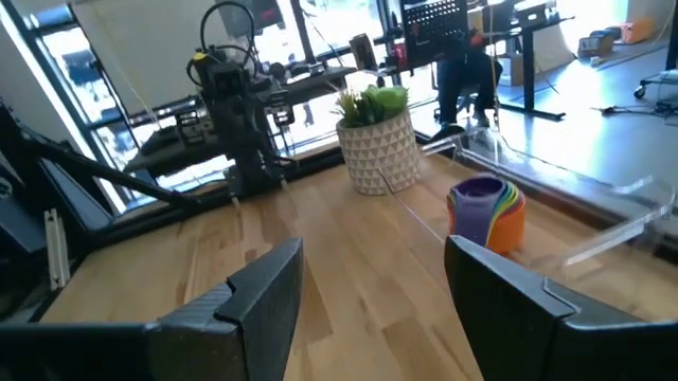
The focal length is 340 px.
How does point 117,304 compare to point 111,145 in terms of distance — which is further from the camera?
point 111,145

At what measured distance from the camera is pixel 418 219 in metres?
0.503

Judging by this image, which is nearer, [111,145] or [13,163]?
[13,163]

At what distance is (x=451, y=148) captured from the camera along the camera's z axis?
686mm

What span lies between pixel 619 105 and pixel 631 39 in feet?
5.245

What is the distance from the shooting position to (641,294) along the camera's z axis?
1.007ft

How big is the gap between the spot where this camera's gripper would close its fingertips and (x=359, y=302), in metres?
0.297

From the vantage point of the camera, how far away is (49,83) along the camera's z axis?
9.426ft

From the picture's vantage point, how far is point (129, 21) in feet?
8.611

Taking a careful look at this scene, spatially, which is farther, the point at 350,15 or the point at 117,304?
the point at 350,15

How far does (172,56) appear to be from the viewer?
2771mm

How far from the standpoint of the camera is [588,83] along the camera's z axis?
3353mm

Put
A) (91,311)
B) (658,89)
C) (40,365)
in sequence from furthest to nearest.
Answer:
(658,89), (91,311), (40,365)

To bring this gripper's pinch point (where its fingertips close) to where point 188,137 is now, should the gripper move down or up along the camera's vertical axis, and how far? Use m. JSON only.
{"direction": "up", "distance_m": 0.103}

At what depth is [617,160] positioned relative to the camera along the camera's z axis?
2.100 metres

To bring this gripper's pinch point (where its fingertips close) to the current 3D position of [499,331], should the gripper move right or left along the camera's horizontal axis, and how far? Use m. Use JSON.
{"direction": "right", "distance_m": 0.024}

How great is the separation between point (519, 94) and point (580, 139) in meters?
1.191

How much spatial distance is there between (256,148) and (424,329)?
0.514 meters

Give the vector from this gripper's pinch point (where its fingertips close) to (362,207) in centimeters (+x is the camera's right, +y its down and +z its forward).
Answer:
(1.9, 0.9, 46.8)

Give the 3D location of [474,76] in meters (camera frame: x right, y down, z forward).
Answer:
(1.092, -0.975, 2.906)

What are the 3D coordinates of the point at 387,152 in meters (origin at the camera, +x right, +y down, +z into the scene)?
(0.068, -0.063, 0.561)

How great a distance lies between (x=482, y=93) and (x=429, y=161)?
266.5cm

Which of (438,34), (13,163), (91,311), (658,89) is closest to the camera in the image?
(91,311)

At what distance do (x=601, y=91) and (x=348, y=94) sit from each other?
347.4 centimetres

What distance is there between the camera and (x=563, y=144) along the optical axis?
2.469 meters

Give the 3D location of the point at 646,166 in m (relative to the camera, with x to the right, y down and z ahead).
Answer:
(1.738, -0.142, 1.961)

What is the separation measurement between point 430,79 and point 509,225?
11.085 feet
